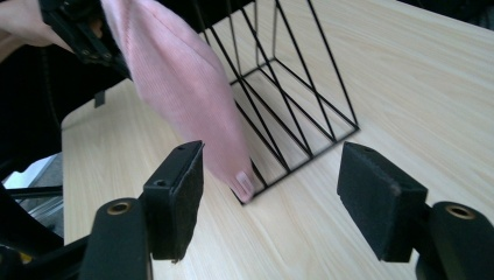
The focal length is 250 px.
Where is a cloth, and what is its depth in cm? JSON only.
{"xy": [174, 64], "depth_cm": 18.8}
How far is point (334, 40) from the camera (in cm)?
39.6
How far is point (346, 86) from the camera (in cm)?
33.7
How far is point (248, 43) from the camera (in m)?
0.457
